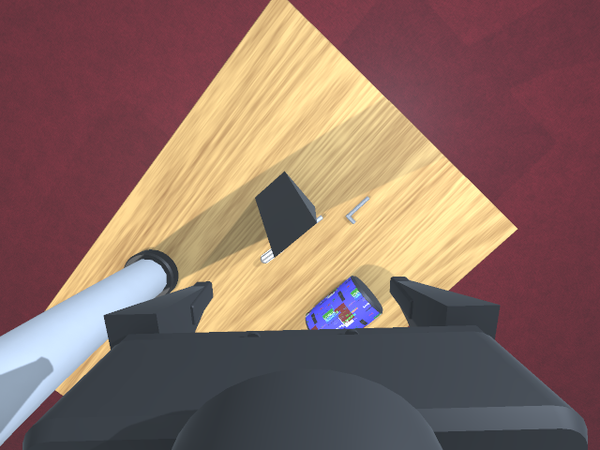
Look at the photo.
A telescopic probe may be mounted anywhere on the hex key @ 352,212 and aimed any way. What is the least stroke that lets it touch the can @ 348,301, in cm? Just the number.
8.6
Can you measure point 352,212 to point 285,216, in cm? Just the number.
13.3
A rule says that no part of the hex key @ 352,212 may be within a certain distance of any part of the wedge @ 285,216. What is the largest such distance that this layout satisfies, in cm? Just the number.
5.2
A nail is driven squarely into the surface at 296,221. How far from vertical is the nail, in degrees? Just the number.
60
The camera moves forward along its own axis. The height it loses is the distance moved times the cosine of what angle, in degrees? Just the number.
12
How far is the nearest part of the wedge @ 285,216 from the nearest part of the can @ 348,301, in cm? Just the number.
12.2
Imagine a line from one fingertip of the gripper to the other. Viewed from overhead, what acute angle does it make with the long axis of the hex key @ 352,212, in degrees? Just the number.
43
